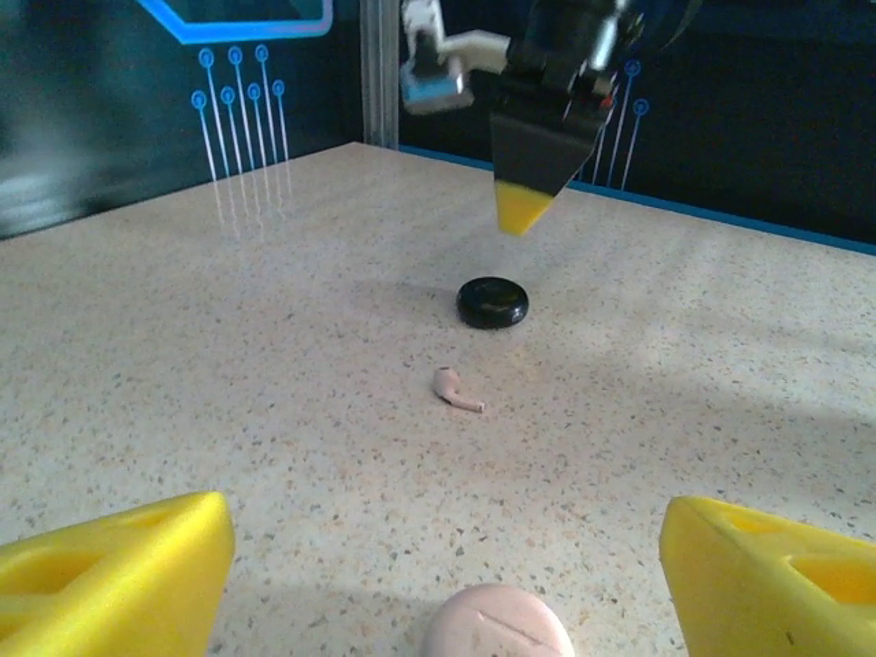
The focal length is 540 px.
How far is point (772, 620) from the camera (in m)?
0.063
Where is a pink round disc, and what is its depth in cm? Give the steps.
Pixel: (498, 623)
Edge pixels: (433, 620), (559, 620)
Span in pixels = 559 - 433 = 126 px
Physical span ≈ 4.1 cm
Depth = focal length · physical span / span in pixels = 540 · 4.1 / 126 = 17.6 cm
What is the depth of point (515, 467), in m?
0.255
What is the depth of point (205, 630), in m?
0.083
